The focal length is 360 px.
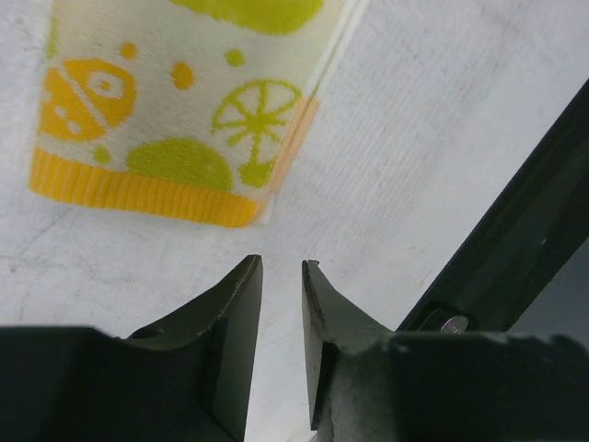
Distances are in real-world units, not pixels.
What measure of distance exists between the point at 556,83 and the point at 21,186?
0.320 m

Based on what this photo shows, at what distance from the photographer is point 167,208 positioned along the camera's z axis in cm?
19.1

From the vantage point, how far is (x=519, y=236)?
30.0cm

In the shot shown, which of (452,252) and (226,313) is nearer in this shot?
(226,313)

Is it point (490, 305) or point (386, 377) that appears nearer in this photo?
point (386, 377)

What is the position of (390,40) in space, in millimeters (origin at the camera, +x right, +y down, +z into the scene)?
(52, -98, 191)

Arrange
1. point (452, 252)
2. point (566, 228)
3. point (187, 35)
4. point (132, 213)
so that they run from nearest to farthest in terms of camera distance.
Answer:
1. point (187, 35)
2. point (132, 213)
3. point (452, 252)
4. point (566, 228)

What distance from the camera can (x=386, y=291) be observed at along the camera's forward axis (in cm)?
27.9

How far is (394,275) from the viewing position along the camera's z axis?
10.79 inches

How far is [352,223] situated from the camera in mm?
239

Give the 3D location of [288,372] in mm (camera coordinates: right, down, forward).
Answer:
(-3, 117, 286)

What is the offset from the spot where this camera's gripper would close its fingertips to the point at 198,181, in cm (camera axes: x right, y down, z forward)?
(-4.4, -4.0, 4.0)

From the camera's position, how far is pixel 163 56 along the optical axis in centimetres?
16.2

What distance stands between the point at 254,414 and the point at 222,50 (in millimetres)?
272

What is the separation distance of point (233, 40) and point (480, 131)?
16.9 centimetres

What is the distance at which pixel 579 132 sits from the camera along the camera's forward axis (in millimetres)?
266

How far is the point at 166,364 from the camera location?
0.147 feet

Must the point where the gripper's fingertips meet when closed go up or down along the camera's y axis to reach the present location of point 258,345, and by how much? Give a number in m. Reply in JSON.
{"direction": "down", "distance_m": 0.070}

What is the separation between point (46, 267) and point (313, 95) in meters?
0.167

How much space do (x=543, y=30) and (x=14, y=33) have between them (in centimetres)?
27.7

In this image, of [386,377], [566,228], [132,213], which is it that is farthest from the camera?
[566,228]

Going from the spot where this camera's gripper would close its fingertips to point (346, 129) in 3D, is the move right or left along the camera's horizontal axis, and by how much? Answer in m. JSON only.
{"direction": "right", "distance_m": 0.036}

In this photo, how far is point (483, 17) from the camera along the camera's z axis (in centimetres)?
20.1

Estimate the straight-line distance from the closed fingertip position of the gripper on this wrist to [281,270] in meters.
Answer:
0.089

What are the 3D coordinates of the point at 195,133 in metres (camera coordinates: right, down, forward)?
(-0.048, -0.046, 0.180)

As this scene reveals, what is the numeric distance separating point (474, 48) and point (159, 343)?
230 mm

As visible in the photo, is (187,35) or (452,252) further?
(452,252)
